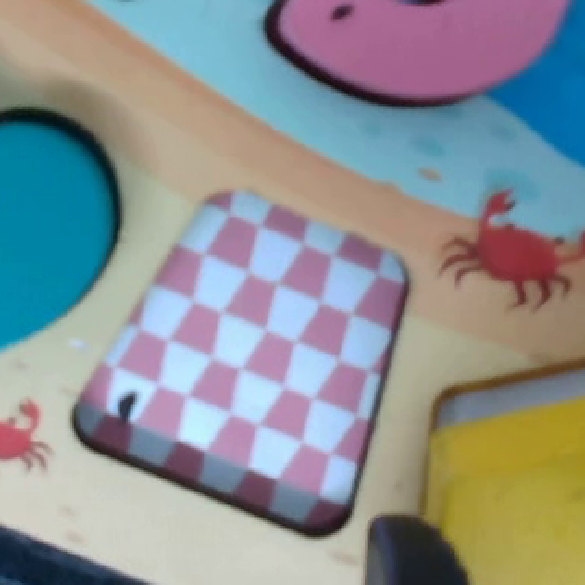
1. If a pan meant to centre the pentagon hollow @ (532, 382) went the right way but far too far, which edge of the view would the pentagon hollow @ (532, 382) drift toward, right or left?
left
2. If x increases rightward in the image, is the image x of the pentagon hollow @ (532, 382) minus the image x of the pink-and-white checkered hollow @ (252, 358) positive or negative?
positive
